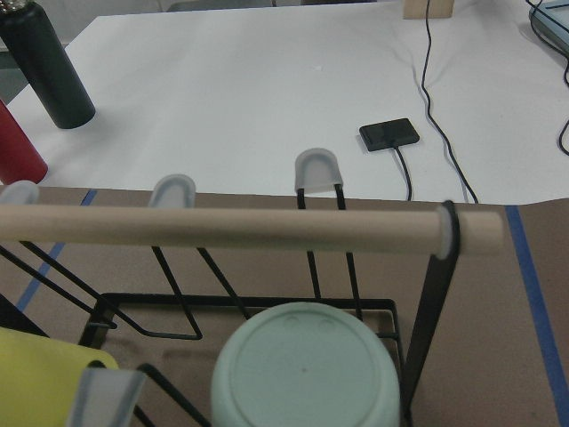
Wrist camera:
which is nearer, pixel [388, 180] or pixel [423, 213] pixel [423, 213]
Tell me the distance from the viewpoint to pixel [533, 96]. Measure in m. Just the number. 0.623
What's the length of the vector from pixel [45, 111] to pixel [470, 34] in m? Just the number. 0.789
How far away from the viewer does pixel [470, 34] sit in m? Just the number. 0.765
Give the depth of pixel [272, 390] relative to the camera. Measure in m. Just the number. 0.123
